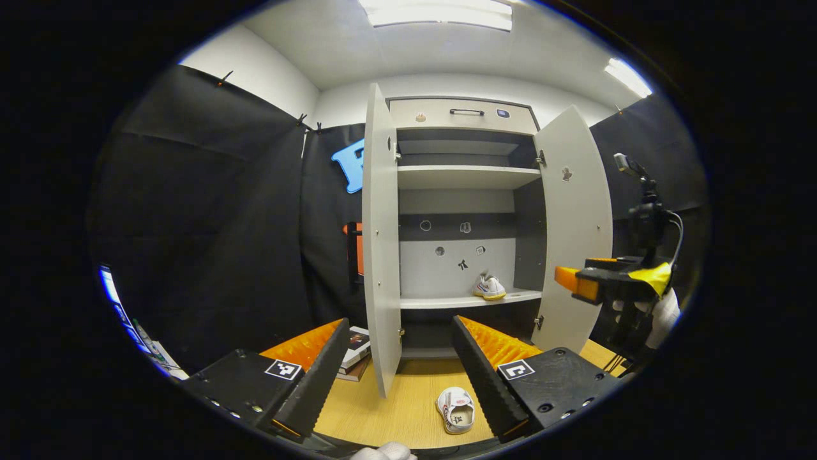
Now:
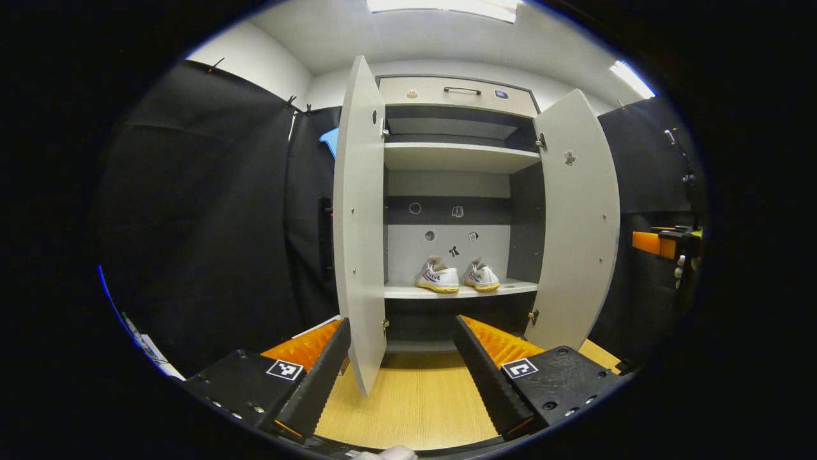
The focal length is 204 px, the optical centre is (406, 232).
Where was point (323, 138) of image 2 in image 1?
[334, 157]
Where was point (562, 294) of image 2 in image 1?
[563, 300]
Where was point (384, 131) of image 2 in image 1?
[397, 155]
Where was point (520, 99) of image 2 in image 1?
[520, 117]
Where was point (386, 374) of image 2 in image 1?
[401, 380]
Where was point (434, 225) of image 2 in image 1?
[444, 240]
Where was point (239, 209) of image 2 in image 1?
[256, 225]
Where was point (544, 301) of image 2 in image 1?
[548, 307]
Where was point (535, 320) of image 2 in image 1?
[541, 325]
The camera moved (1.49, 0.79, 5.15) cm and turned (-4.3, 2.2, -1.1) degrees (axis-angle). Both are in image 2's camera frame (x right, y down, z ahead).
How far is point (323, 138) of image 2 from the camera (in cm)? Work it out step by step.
In image 1: (334, 157)
Lens distortion: too large to triangulate
Depth by eye: about 89.4 cm
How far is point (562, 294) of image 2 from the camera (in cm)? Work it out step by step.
In image 1: (563, 300)
Lens distortion: too large to triangulate
Depth by eye: about 37.4 cm
